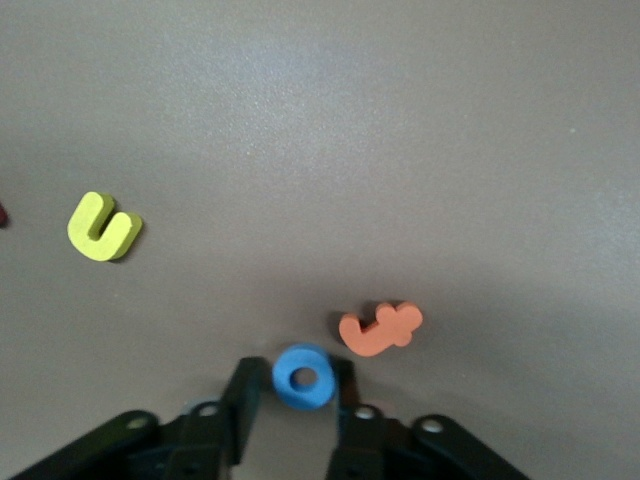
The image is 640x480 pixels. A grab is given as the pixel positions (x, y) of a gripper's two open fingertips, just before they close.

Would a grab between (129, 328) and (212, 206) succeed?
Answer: No

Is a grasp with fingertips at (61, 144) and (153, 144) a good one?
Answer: No

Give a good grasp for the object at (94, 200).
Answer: [[63, 194], [152, 261]]

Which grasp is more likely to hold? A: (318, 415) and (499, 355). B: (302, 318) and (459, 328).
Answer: B

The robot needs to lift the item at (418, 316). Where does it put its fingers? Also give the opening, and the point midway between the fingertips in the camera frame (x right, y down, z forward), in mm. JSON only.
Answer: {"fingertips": [[365, 278], [396, 372]], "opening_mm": 40, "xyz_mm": [23, 33, 152]}

